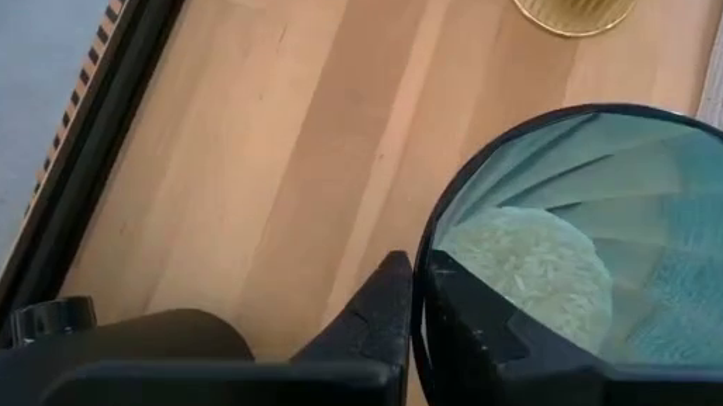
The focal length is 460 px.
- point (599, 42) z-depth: 27 cm
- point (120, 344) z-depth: 16 cm
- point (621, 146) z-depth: 12 cm
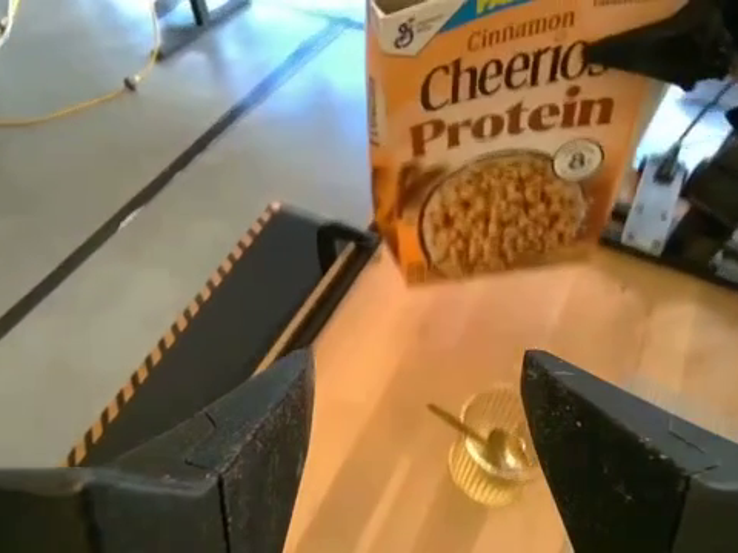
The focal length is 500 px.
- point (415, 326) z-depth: 59 cm
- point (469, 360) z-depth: 56 cm
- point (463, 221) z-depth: 47 cm
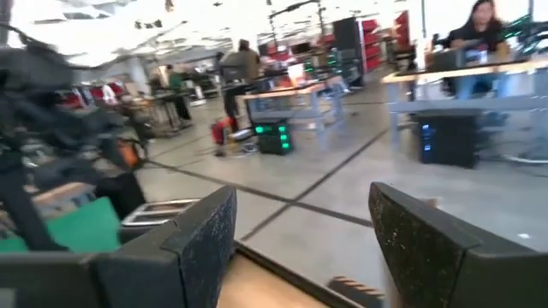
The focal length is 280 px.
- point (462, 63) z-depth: 220 cm
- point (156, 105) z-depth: 547 cm
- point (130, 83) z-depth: 517 cm
